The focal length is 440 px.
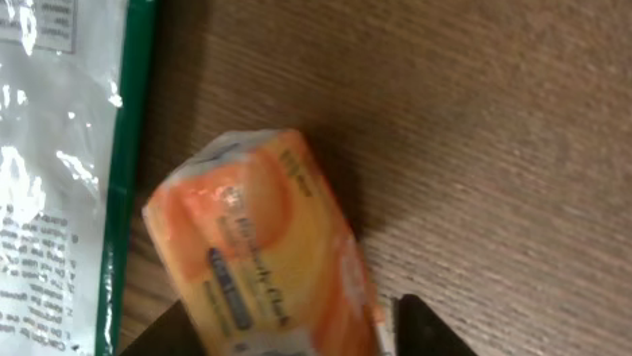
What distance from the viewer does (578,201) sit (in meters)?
0.12

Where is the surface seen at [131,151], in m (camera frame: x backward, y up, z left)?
(-0.112, 0.007, 0.048)

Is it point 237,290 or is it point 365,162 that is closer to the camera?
point 237,290

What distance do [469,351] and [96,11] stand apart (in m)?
0.11

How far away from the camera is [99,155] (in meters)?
0.11

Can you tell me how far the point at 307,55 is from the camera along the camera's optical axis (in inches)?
4.51

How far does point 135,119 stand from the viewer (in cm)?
11.0

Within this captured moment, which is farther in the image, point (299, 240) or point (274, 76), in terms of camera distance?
point (274, 76)

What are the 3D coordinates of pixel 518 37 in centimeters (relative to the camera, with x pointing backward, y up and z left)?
(-11.1, 3.6, -5.1)

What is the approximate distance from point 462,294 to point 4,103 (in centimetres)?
13.1

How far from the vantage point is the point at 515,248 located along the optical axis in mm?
120

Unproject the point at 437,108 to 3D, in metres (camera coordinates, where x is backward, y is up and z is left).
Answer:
(-0.115, 0.018, -0.032)

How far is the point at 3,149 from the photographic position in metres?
0.11

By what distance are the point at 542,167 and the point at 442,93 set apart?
0.106ft

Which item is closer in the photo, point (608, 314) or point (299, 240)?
point (299, 240)

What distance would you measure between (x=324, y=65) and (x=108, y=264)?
0.08 meters

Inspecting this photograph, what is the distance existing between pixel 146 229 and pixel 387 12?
90 mm

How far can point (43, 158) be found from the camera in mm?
109

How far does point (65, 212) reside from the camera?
0.11 m

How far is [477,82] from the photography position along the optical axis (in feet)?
0.37

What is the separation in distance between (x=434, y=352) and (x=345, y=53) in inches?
2.94
